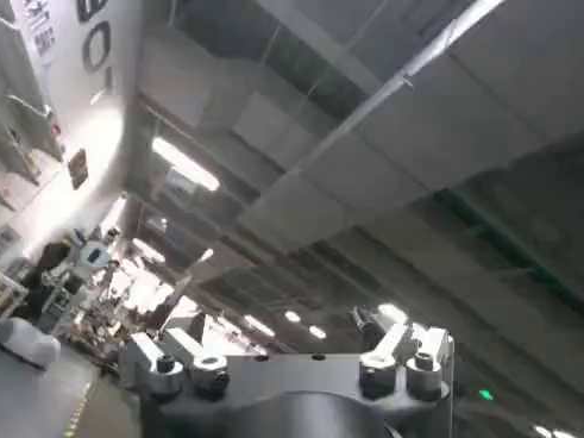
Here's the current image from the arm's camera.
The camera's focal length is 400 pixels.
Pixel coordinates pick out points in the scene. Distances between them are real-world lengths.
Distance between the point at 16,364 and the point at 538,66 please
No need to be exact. 483cm
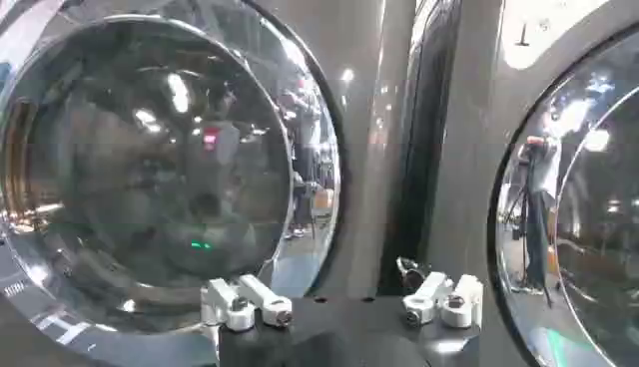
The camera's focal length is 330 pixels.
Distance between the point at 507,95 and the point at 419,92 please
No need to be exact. 12cm
